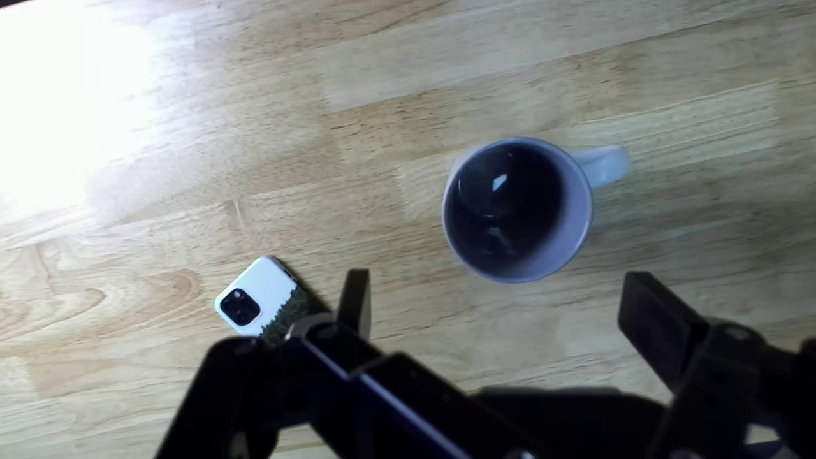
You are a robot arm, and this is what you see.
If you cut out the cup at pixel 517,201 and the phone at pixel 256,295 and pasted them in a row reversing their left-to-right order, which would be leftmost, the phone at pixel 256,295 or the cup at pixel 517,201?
the cup
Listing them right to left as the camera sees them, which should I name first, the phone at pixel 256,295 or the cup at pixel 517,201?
the cup
